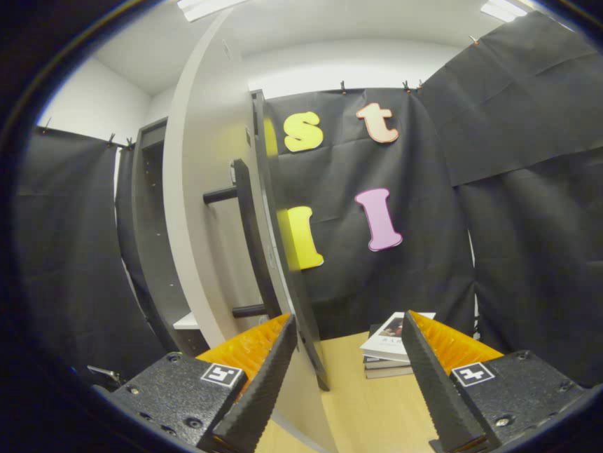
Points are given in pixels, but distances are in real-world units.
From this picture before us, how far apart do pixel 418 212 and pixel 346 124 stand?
22.68 inches

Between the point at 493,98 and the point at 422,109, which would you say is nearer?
the point at 493,98

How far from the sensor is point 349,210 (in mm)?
933

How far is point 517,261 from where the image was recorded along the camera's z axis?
0.54 metres

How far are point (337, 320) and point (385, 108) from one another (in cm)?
117.1

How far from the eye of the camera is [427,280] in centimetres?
87.6

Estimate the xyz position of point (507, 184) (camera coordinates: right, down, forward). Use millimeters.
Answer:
(713, -179, 531)

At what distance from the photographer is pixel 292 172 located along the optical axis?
0.97 metres

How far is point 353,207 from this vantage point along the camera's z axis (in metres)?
0.93

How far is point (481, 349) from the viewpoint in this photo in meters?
0.07

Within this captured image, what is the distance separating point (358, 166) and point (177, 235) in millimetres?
921

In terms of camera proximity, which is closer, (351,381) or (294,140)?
(351,381)

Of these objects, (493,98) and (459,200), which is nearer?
(493,98)

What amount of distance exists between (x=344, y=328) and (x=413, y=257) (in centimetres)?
48.6

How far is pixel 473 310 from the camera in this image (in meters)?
0.84

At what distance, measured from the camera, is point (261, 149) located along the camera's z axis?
0.47 metres

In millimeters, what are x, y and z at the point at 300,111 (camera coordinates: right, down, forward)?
(-31, -640, 984)

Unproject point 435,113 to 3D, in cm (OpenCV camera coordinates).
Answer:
(59.6, -62.0, 78.9)

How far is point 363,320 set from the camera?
0.91 meters

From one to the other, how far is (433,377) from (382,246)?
0.88 meters

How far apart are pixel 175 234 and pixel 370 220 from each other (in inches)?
34.21
